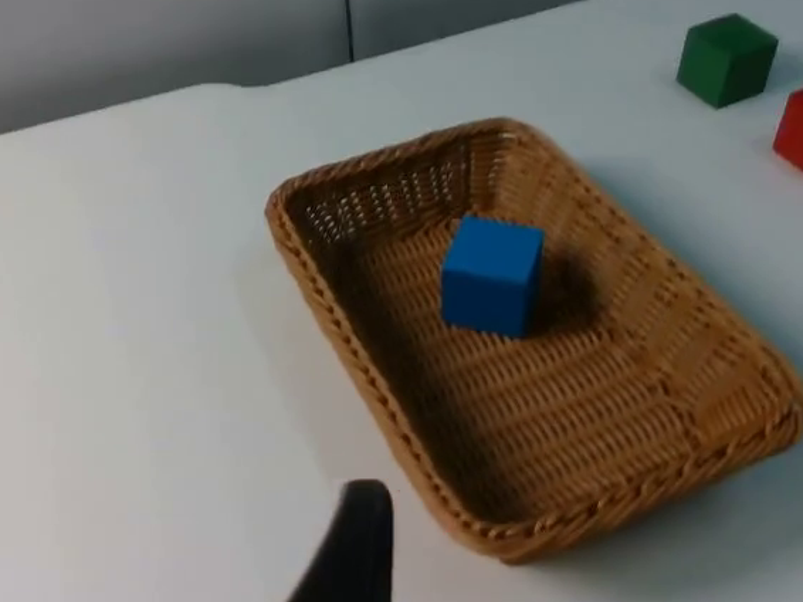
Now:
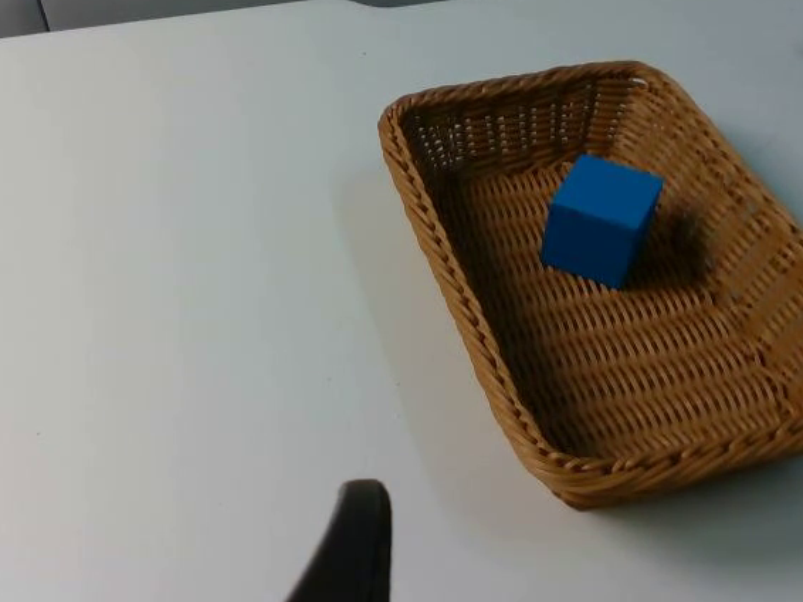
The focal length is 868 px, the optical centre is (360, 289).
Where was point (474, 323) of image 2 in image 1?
[383, 401]
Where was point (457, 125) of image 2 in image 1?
[344, 200]
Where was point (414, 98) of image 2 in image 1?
[297, 181]
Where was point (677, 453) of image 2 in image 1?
[593, 504]
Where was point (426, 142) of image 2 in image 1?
[316, 220]
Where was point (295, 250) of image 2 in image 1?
[202, 347]
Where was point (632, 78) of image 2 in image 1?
[501, 134]
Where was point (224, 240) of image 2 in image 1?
[128, 347]
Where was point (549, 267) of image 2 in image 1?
[452, 325]
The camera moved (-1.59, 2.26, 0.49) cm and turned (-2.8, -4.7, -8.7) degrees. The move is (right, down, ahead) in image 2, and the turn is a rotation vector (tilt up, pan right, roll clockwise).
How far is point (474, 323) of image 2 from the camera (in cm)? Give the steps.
In image 1: (383, 401)
Lens distortion: small
With the camera's turn undone = (383, 401) rotated by (2.8, 4.7, 8.7) degrees = (440, 366)
Disparity in y = 366 - 323 = 43 px
Pixels from centre = 366 - 289 = 77 px
Depth = (focal length * move down - pixels from centre * move ahead) / disparity = (868 * 2.26 - 77 * 0.49) / 43 = (1961.68 - 37.73) / 43 = 1923.95 / 43 = 44.7 cm
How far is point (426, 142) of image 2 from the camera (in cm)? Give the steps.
In image 1: (316, 220)
Lens distortion: small
With the camera's turn undone = (316, 220) rotated by (2.8, 4.7, 8.7) degrees = (401, 177)
Disparity in y = 177 - 142 = 35 px
Pixels from centre = 177 - 289 = -112 px
Depth = (focal length * move down - pixels from centre * move ahead) / disparity = (868 * 2.26 - (-112) * 0.49) / 35 = (1961.68 - (-54.88)) / 35 = 2016.56 / 35 = 57.6 cm
